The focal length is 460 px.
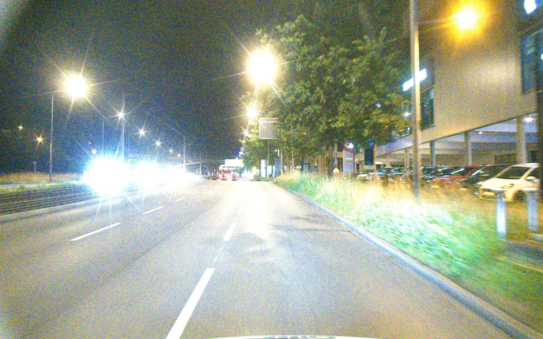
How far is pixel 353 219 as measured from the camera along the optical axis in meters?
13.4

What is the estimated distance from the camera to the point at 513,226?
26.5 feet

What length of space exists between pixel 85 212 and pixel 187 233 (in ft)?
20.3

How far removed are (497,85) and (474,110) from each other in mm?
2899

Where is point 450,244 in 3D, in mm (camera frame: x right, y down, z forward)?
(2793, 1194, 7322)

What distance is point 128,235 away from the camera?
10.4 metres

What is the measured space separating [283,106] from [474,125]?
12.4 m

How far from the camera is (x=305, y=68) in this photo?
969 inches

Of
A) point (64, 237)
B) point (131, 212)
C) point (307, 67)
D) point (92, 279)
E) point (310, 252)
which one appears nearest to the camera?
point (92, 279)

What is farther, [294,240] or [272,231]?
[272,231]

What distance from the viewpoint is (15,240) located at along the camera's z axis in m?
9.42

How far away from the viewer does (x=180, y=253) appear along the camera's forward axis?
8.27 metres

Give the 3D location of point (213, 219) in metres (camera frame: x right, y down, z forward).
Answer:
(-1.91, 1.54, 14.00)

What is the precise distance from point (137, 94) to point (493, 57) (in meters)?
25.7

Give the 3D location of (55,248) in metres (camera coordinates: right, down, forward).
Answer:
(-4.14, 1.46, 8.57)

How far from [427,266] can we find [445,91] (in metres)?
28.7

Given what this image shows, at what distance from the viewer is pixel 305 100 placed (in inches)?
1041

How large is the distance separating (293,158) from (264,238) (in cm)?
3635

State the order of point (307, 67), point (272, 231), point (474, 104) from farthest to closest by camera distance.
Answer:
point (474, 104), point (307, 67), point (272, 231)

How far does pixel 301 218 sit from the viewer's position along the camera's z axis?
14.5 meters

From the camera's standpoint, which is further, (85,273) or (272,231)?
(272,231)

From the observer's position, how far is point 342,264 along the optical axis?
7427mm

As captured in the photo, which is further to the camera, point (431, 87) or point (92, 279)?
point (431, 87)
